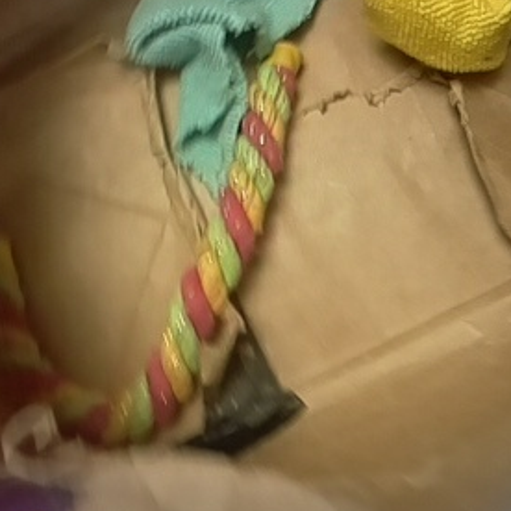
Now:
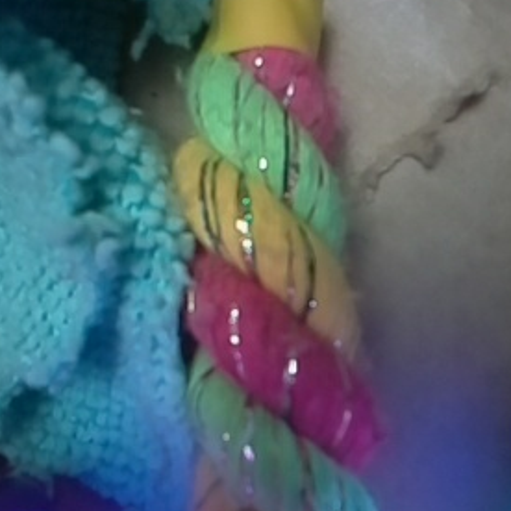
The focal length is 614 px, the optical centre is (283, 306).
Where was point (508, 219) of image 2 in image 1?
[341, 135]
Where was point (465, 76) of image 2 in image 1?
[341, 90]
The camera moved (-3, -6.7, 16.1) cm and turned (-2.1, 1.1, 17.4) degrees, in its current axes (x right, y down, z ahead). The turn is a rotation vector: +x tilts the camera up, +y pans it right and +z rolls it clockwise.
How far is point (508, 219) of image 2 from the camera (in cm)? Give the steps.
Same point in image 1: (341, 135)
Lens distortion: small
Without the rotation = (341, 135) rotated by (2.1, -1.1, -17.4) degrees = (272, 103)
Parallax in x = 272 - 508 = -236 px
Pixels from centre = 272 - 283 = -11 px
Depth = (focal length * move right - pixels from centre * move ahead) / parallax = (614 * (-3) - (-11) * 16.1) / (-236) = (-1842 - (-177.1)) / (-236) = -1664.9 / (-236) = 7.1 cm
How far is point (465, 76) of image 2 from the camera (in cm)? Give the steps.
Same point in image 1: (341, 90)
Lens distortion: small
Without the rotation = (341, 90) rotated by (2.1, -1.1, -17.4) degrees = (259, 59)
Parallax in x = 259 - 465 = -206 px
Pixels from centre = 259 - 283 = -24 px
Depth = (focal length * move right - pixels from centre * move ahead) / parallax = (614 * (-3) - (-24) * 16.1) / (-206) = (-1842 - (-386.4)) / (-206) = -1455.6 / (-206) = 7.1 cm
